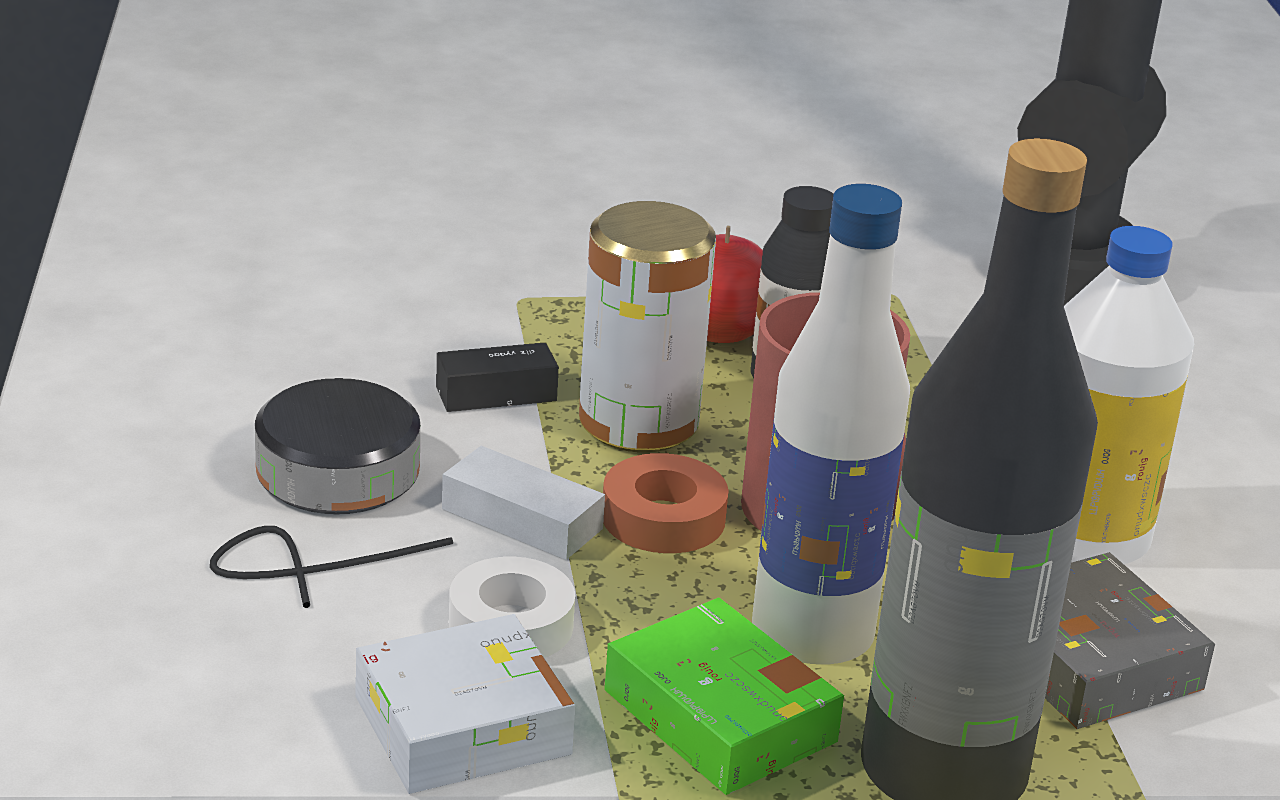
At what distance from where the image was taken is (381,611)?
1130 mm

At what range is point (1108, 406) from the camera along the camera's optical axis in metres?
1.15

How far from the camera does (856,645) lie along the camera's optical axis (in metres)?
1.12

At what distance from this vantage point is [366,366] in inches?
52.20

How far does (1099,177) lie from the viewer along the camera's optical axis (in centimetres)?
138.8

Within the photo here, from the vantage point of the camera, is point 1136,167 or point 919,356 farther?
point 1136,167

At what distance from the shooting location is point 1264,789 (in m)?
1.06

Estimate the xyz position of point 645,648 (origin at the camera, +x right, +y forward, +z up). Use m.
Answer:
(0.002, 1.070, -0.113)

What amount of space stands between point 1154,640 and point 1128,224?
1.416 feet

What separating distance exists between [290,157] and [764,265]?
396mm

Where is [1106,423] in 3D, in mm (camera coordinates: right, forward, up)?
(230, 1159, -12)

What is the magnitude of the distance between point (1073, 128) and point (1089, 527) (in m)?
0.30

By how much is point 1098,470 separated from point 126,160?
694 millimetres

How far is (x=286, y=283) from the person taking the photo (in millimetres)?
1403

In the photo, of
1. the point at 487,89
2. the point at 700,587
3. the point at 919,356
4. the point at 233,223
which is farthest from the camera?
the point at 487,89

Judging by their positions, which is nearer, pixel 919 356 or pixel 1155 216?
pixel 919 356

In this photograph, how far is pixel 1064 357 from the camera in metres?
0.93
